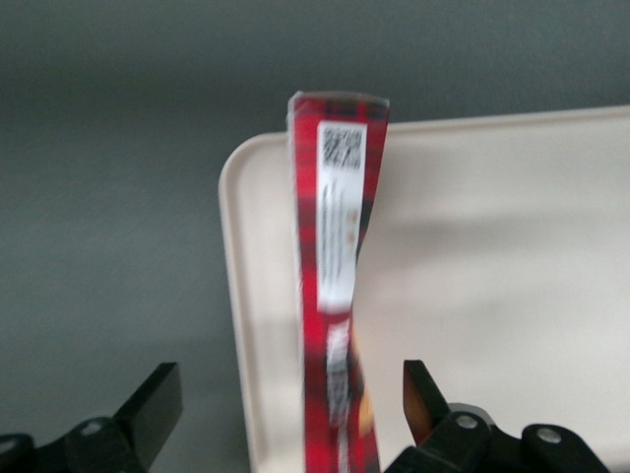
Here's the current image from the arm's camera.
how much distance between gripper fingers and the tray located at (236, 296)
I need it in cm. 11.6cm.
To get the tool pointing straight at the red cookie box located at (333, 246), which way do I go and by how much (cm)? Right: 1.8cm / up: 5.2cm.
For this image, determine the depth of the red cookie box located at (333, 246). I need it in cm. 14.9cm.
